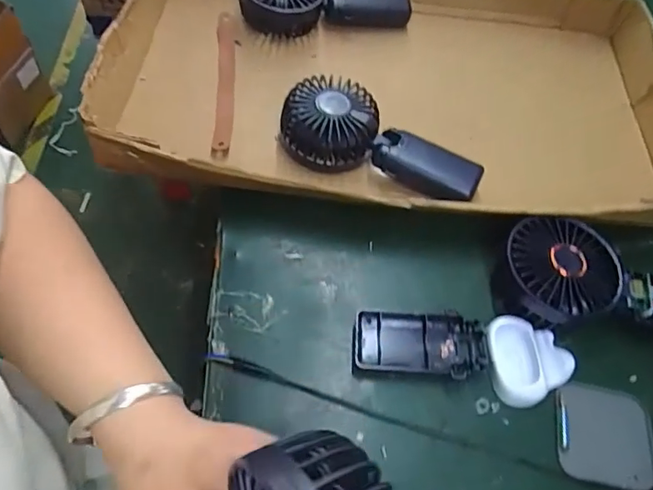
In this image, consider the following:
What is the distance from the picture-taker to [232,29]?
53.1cm

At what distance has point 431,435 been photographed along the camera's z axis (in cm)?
34.8

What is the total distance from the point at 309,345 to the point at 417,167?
0.177m

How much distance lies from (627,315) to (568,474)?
0.129 metres

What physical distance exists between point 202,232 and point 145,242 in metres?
0.138

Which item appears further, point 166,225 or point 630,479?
point 166,225

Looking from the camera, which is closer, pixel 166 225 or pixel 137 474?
pixel 137 474

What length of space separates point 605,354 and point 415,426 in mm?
161

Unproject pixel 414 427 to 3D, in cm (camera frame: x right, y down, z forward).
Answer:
(6.0, 12.5, 34.9)

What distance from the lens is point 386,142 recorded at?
443mm

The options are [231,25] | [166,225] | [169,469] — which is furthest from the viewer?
[166,225]

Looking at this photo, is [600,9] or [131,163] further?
[600,9]

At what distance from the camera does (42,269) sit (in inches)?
12.81

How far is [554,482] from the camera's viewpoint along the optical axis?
1.101 ft

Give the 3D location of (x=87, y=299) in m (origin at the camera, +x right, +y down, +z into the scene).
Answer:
(-0.151, 0.034, 0.324)

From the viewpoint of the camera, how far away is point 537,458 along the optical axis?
0.344 m

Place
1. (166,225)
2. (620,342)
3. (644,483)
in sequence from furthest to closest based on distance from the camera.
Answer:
(166,225) > (620,342) > (644,483)

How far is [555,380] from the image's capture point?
36.4cm

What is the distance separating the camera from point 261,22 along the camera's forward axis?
1.750 feet

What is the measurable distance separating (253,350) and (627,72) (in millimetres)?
470

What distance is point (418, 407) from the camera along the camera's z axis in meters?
0.357

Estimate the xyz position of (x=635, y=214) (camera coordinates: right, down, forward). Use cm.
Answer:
(24.9, -2.5, 40.6)

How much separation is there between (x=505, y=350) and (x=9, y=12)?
4.457ft
